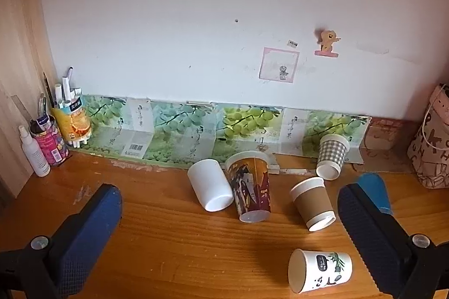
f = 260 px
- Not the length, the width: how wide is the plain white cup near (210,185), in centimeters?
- 6.3 cm
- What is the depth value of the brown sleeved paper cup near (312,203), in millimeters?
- 425 mm
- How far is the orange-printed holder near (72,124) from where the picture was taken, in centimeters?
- 53.9 cm
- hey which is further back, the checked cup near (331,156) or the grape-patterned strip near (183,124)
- the grape-patterned strip
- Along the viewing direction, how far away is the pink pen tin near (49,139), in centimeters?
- 49.2 cm
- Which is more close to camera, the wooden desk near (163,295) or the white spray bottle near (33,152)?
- the wooden desk
